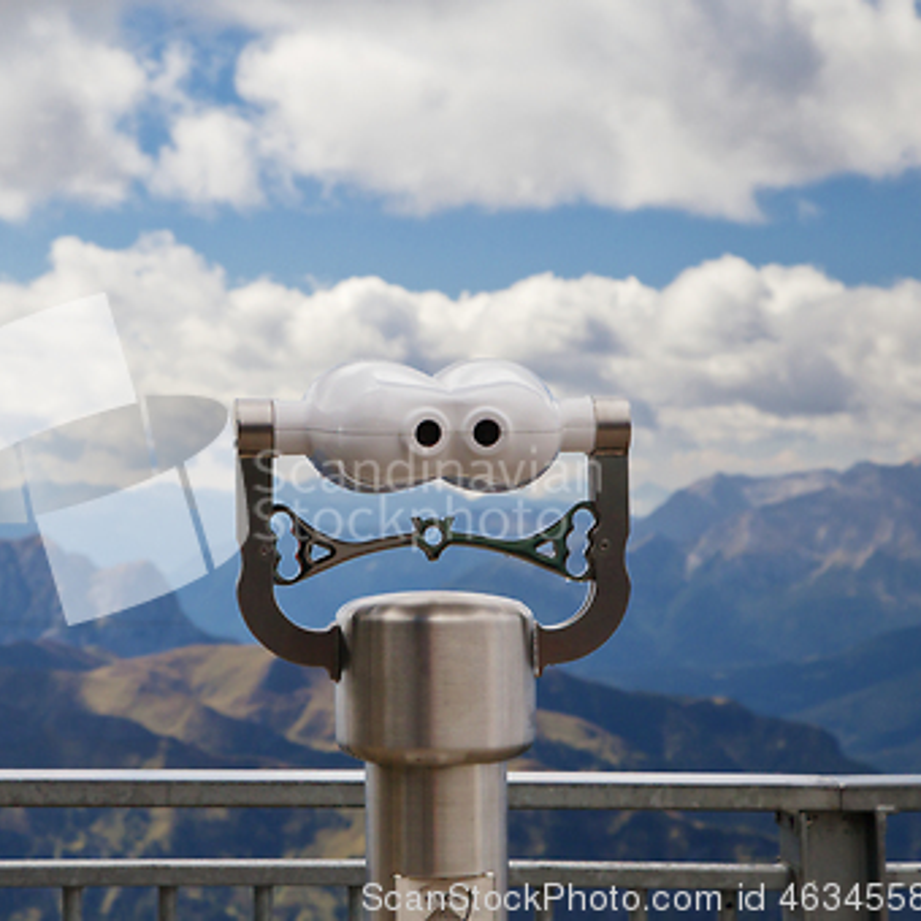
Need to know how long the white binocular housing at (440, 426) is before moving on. Roughly 0.39 m.
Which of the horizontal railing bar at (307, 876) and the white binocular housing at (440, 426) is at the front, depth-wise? The white binocular housing.
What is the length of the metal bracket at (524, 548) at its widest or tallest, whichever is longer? Roughly 0.44 m.
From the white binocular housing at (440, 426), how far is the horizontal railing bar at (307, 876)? Roughly 1.20 m.
